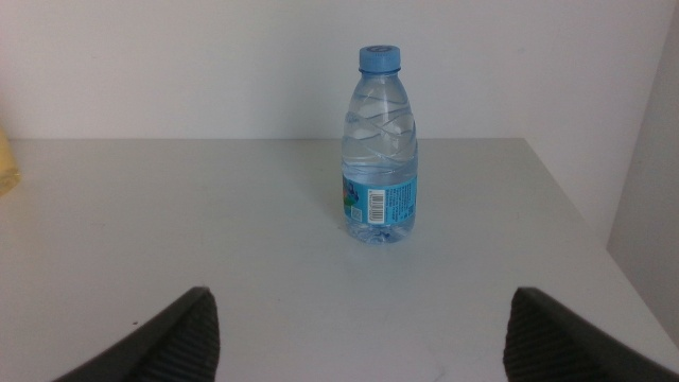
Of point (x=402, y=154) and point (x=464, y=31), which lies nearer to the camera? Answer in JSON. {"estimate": "point (x=402, y=154)"}
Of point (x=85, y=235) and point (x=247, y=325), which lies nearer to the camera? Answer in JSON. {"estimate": "point (x=247, y=325)"}
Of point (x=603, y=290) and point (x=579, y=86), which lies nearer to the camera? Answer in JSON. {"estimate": "point (x=603, y=290)"}
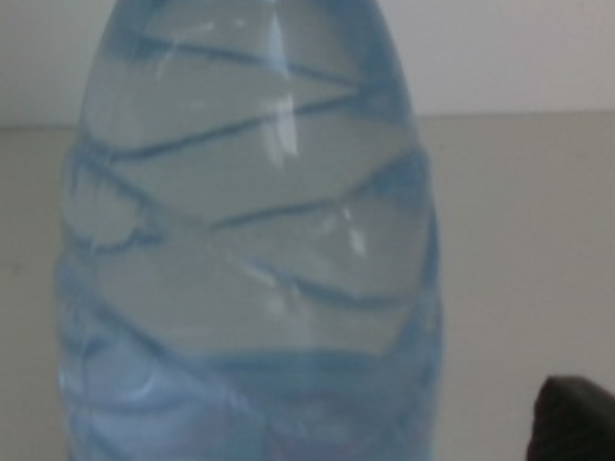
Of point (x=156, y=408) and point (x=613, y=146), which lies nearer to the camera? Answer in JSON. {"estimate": "point (x=156, y=408)"}
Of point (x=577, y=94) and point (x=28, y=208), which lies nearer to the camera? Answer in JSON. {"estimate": "point (x=28, y=208)"}
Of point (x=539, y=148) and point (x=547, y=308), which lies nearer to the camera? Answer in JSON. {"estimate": "point (x=547, y=308)"}
